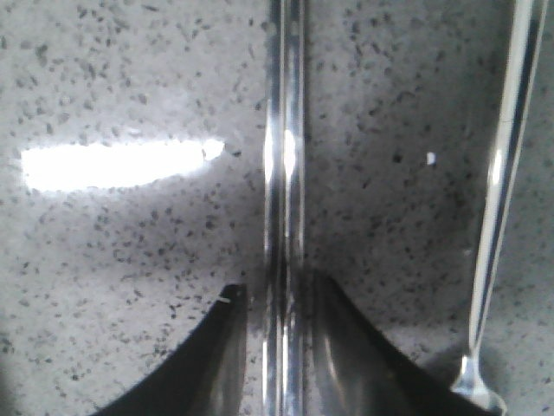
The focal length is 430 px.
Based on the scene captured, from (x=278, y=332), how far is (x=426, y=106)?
79 millimetres

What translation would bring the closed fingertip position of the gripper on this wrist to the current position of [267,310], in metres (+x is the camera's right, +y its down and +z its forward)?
(-0.005, 0.003, 0.014)

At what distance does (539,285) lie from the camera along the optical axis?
12.9cm

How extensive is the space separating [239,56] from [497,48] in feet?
0.213

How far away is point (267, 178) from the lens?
0.387 feet

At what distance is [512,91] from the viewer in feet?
0.364

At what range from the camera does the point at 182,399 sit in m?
0.065

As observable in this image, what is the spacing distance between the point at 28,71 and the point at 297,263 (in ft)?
0.288

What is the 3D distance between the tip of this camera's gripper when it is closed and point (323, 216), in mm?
29

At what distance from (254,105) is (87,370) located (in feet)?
0.327

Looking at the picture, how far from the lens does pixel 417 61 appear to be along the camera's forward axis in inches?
4.29

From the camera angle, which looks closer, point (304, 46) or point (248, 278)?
point (304, 46)

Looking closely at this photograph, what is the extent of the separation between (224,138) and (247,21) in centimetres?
3.0

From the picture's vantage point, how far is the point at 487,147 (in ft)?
0.379

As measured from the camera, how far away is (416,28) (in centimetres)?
10.6

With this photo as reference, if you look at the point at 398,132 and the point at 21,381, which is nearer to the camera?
the point at 398,132

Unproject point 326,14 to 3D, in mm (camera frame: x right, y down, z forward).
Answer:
(13, -45, 105)

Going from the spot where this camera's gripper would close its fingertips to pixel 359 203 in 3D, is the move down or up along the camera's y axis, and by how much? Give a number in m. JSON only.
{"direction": "up", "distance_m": 0.030}

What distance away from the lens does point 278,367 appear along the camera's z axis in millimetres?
137

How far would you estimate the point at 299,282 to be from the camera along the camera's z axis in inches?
5.03

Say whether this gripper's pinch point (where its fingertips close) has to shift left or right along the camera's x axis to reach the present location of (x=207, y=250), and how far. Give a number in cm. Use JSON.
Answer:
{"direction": "left", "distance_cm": 2.3}

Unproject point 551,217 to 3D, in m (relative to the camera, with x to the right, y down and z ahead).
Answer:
(0.079, 0.005, 0.122)

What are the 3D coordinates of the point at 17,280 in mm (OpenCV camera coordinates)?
(-76, 24, 128)

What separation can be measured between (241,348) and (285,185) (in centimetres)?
4.4
